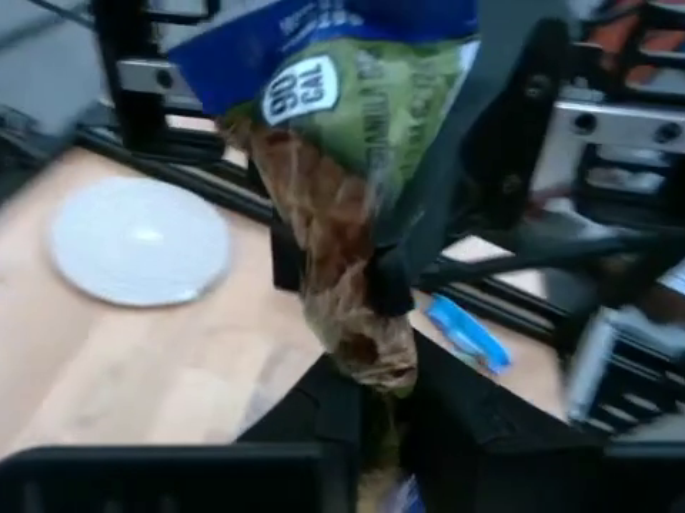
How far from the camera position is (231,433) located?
431 millimetres

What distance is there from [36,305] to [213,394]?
0.192 m

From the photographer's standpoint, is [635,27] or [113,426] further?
[113,426]

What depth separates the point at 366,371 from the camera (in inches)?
3.12

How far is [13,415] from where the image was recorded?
0.371 meters

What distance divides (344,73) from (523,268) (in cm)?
58.1

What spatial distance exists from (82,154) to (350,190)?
2.050 feet

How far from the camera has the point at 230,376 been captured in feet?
1.534

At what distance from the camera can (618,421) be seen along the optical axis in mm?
757

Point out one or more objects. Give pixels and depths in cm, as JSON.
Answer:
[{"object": "bar", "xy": [370, 362], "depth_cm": 7.9}]

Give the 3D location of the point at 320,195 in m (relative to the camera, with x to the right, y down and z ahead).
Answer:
(-0.004, -0.010, 0.076)

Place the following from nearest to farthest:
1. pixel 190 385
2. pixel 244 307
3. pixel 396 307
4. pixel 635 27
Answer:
1. pixel 396 307
2. pixel 635 27
3. pixel 190 385
4. pixel 244 307

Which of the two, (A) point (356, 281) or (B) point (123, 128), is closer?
(A) point (356, 281)

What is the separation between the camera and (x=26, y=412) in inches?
14.81

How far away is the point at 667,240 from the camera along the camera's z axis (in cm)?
54.7

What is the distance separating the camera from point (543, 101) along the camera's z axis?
0.117m

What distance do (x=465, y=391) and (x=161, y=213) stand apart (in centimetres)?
55.4

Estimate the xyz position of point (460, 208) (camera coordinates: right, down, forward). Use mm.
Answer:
(29, -12, 114)
